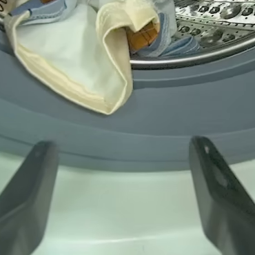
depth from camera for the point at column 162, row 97 19.8 cm
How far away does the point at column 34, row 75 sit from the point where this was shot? 16.7 cm
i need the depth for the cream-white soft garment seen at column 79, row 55 18.3 cm
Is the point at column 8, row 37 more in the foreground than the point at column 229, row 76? yes
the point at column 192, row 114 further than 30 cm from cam no
